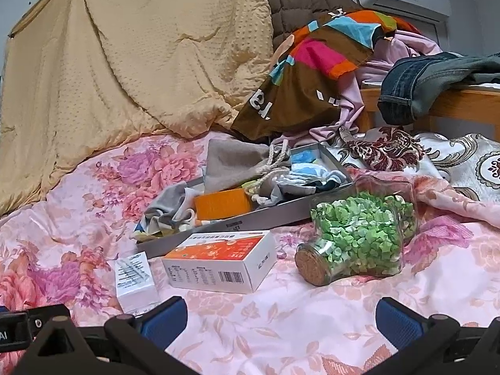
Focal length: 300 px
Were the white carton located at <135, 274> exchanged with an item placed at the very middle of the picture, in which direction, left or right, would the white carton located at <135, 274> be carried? right
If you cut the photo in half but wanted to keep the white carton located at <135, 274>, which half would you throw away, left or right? right
